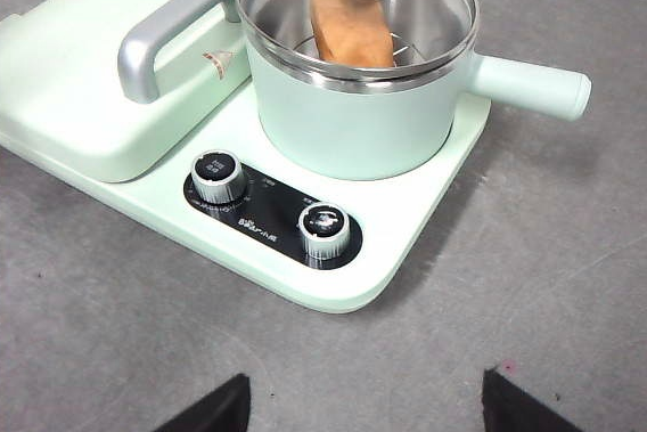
- TCP to the pot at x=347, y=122 along tool axis (centimeters): 23.3
- lateral move to align with the pot (centimeters): 1.2 left
- claw tip to the lid at x=64, y=111 distance (centimeters): 33.0
- TCP vertical move in camera frame for the pot: up
